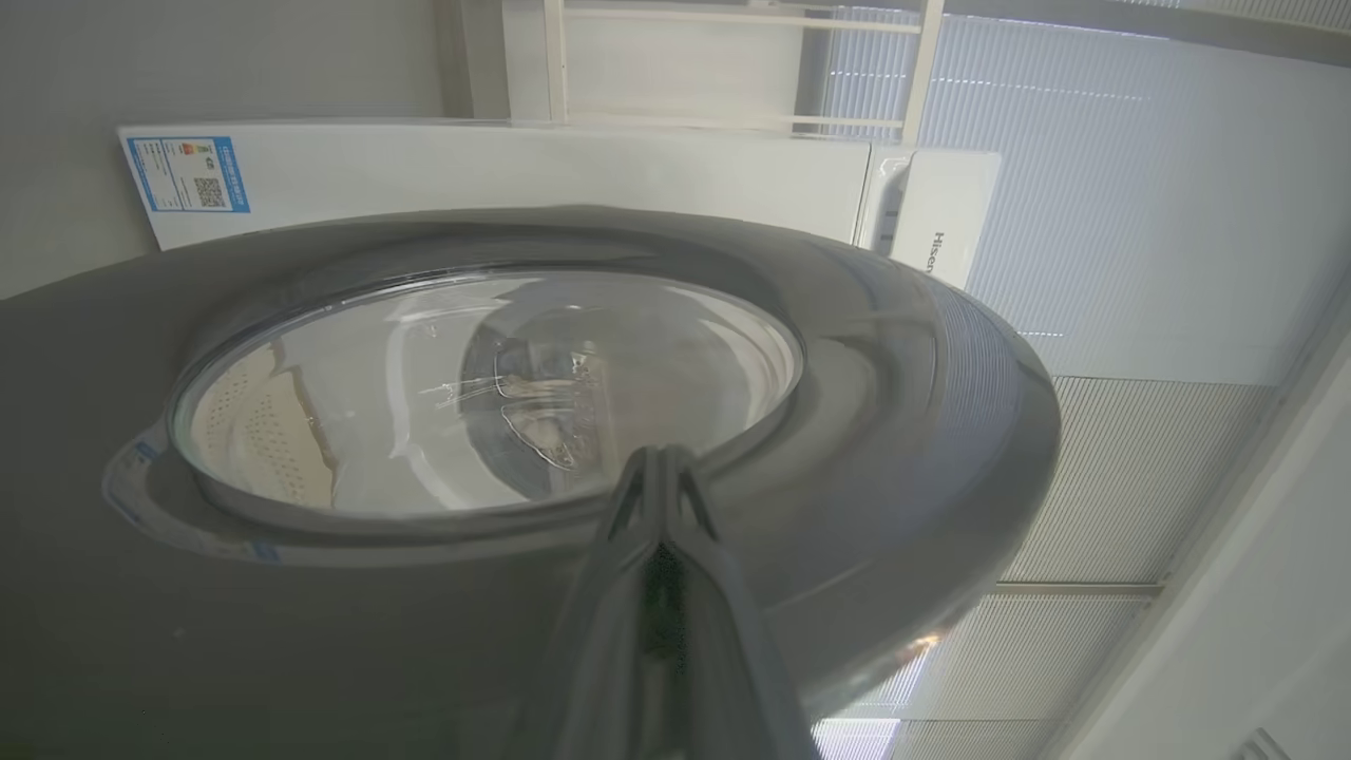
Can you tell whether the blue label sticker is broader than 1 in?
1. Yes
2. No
1.
